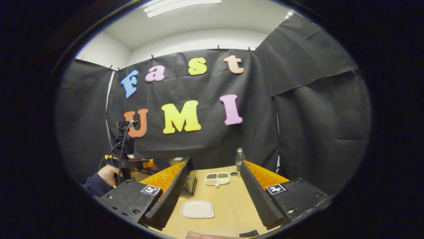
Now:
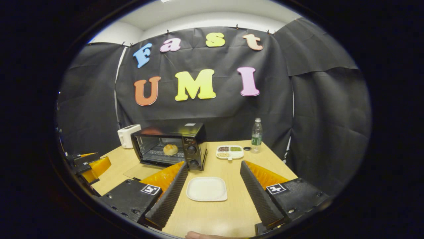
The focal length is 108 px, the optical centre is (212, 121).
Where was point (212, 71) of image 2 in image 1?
[196, 103]
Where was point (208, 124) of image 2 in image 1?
[196, 154]
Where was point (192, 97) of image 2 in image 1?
[179, 129]
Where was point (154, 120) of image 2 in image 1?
[146, 151]
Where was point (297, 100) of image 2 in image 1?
[281, 120]
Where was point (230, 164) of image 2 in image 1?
[217, 189]
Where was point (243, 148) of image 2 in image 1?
[230, 174]
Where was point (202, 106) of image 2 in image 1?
[189, 138]
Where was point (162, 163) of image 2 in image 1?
hidden
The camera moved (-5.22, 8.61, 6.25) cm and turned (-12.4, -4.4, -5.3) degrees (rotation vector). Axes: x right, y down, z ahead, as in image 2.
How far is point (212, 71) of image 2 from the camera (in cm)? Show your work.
Same point in image 1: (196, 103)
Lens distortion: too large to triangulate
Depth by eye ≈ 88.8 cm
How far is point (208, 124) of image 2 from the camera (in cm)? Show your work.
Same point in image 1: (196, 154)
Lens distortion: too large to triangulate
Depth by eye ≈ 92.3 cm
